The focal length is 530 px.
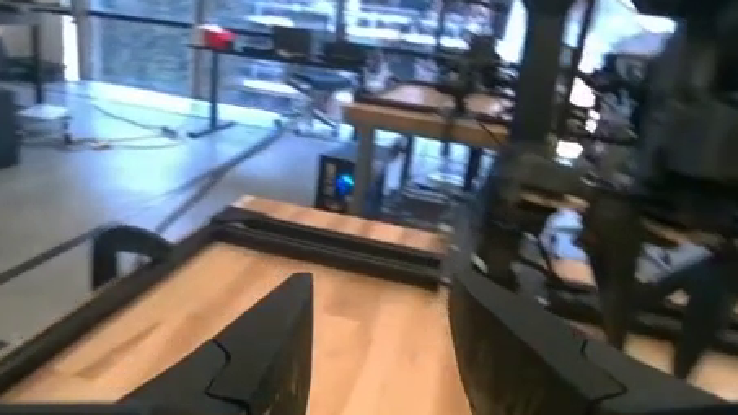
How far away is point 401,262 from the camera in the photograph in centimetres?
67.6

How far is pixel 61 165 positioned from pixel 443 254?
3.41m

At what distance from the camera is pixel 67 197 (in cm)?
286.1

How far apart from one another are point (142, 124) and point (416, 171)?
2.59 metres

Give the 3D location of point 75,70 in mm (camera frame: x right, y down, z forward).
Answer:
(-2925, -1364, 5034)

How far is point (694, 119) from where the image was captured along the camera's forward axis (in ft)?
0.88

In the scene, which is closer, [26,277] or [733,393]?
[733,393]

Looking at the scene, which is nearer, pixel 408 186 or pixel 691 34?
pixel 691 34

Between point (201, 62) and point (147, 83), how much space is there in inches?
28.20

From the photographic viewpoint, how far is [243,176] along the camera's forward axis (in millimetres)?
3494

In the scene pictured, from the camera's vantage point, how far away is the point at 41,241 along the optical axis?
2.37m

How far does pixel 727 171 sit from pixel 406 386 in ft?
1.03

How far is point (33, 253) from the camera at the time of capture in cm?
226.8

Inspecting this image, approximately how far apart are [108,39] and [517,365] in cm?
576.4

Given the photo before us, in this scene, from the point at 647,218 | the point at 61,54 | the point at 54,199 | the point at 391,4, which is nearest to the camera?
the point at 647,218

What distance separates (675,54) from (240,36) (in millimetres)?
4097

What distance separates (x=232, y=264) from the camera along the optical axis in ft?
2.10

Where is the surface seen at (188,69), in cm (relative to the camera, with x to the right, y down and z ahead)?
(-172.0, -131.5, 487.5)

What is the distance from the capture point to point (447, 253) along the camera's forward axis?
696 millimetres

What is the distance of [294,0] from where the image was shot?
4514 millimetres

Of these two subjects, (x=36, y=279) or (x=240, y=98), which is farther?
(x=240, y=98)

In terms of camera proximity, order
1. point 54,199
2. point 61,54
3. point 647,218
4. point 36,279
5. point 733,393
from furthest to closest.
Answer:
point 61,54, point 54,199, point 36,279, point 733,393, point 647,218

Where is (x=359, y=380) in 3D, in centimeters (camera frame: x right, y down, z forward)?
(-0.9, 15.3, 47.1)
